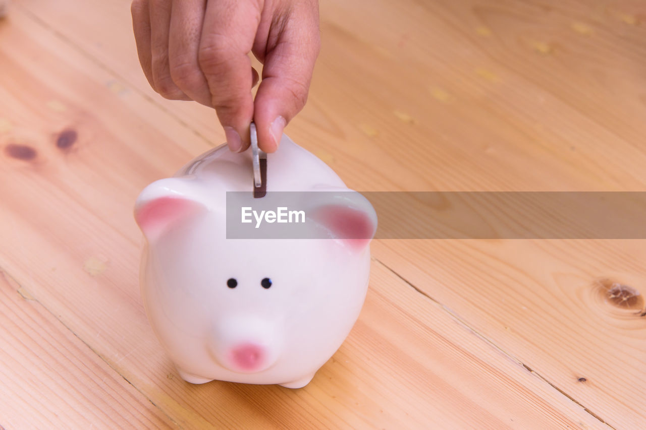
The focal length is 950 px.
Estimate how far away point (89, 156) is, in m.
0.51
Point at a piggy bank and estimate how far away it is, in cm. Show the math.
Location: (251, 276)
Edges: (156, 181), (332, 354)
Size in the image = √((332 - 156)² + (354 - 181)²) = 247 px
Real size ≈ 9.4 cm
Distance = focal length · real size / size in the image = 950 · 9.4 / 247 = 36.2 cm
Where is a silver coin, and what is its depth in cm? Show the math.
Location: (255, 156)
Edges: (253, 122), (258, 187)
Size in the image = √((258 - 253)² + (187 - 122)²) = 65 px
Real size ≈ 2.5 cm
Distance = focal length · real size / size in the image = 950 · 2.5 / 65 = 36.5 cm
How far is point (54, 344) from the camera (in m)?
0.43
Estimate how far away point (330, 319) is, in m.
0.37
